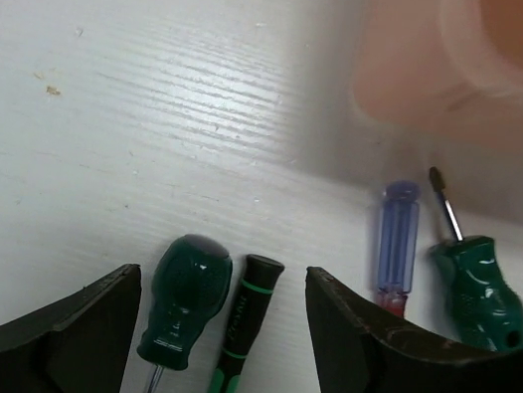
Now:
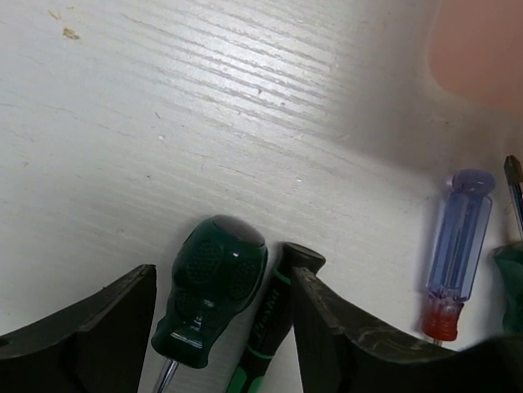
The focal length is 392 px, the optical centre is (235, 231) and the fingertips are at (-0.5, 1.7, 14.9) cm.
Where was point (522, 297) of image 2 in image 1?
[454, 286]
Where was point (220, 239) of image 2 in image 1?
[190, 254]
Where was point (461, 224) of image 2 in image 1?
[396, 227]
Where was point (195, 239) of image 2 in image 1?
[169, 256]
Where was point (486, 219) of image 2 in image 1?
[416, 222]
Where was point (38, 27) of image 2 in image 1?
[24, 86]
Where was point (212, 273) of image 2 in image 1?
[184, 283]
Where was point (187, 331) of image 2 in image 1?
[168, 337]
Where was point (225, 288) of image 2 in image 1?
[197, 296]
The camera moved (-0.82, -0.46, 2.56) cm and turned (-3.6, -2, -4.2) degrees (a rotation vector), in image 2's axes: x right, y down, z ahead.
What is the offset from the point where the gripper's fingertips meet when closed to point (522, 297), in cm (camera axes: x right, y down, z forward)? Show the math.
Match in image 1: (454, 286)
Lens distortion: small
Without the rotation = (454, 286) rotated by (3.6, 2, 4.2) degrees = (467, 278)
Shift in x = 467 − 522 = -55 px
Pixels from centre = 467 − 235 = 232 px
Depth = (focal length × move right − pixels from centre × move ahead) / shift = (392 × (-0.82) − 232 × 2.56) / (-55) = (-321.44 − 593.92) / (-55) = -915.36 / (-55) = 16.6 cm
Right of the camera ≈ 12.4 cm
Down from the camera ≈ 2.9 cm
From the fingertips = (right, down, depth) − fingertips = (12.4, 2.9, 16.6) − (-0.5, 1.7, 14.9) = (12.9, 1.2, 1.7) cm
Between the fingers? no
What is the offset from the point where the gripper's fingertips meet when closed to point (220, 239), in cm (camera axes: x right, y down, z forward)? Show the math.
Match in image 1: (190, 254)
Lens distortion: small
Without the rotation = (190, 254) rotated by (3.6, 2, 4.2) degrees = (203, 226)
Shift in x = 203 − 220 = -17 px
Pixels from centre = 203 − 235 = -32 px
Depth = (focal length × move right − pixels from centre × move ahead) / shift = (392 × (-0.82) − (-32) × 2.56) / (-17) = (-321.44 − (-81.92)) / (-17) = -239.52 / (-17) = 14.1 cm
Right of the camera = (x − centre x) × depth / focal length = (220 − 235) × 14.1 / 392 = -0.5 cm
Down from the camera = (y − centre y) × depth / focal length = (239 − 231) × 14.1 / 392 = 0.3 cm
From the fingertips = (right, down, depth) − fingertips = (-0.5, 0.3, 14.1) − (-0.5, 1.7, 14.9) = (0.0, -1.4, -0.8) cm
Between the fingers? maybe
